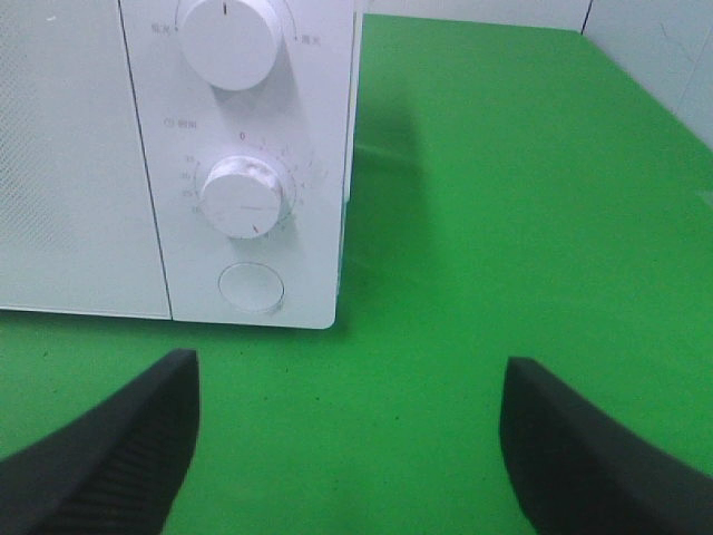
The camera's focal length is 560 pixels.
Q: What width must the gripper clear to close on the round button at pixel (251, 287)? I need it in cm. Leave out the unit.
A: 3.5
